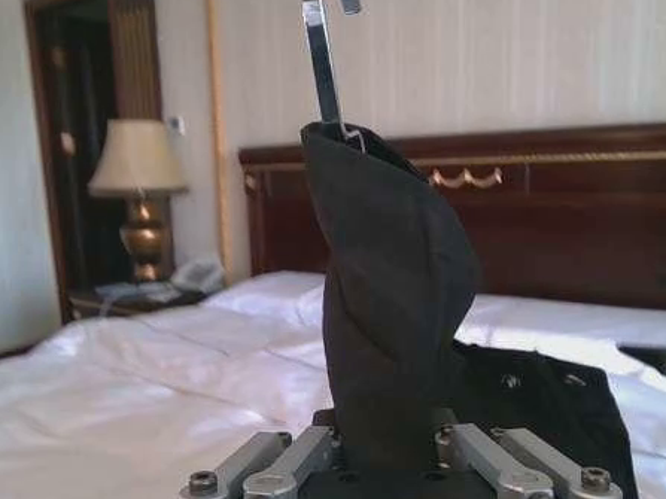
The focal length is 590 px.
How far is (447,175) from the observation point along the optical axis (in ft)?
6.611

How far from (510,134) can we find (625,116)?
0.331 metres

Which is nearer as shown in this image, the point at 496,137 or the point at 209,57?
the point at 496,137

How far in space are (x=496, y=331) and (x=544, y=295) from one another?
46.4 centimetres

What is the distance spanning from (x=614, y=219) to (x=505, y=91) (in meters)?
0.539

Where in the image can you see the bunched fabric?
[382, 295]

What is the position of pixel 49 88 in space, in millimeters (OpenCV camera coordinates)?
(-1677, -951, 3574)

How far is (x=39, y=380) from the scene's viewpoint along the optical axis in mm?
1475

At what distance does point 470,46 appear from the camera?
197.0cm

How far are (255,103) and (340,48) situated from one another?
0.486m

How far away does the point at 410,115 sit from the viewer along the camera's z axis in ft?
6.982

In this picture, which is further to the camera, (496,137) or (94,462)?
(496,137)

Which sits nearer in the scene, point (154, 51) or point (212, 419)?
point (212, 419)

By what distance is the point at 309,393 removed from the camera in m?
1.169

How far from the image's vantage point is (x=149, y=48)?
113.96 inches

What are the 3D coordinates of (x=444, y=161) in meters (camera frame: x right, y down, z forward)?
(0.382, -0.297, 2.007)

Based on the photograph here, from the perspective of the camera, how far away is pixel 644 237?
1.683 metres

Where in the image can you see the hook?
[321,11]

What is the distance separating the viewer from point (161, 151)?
8.642 ft
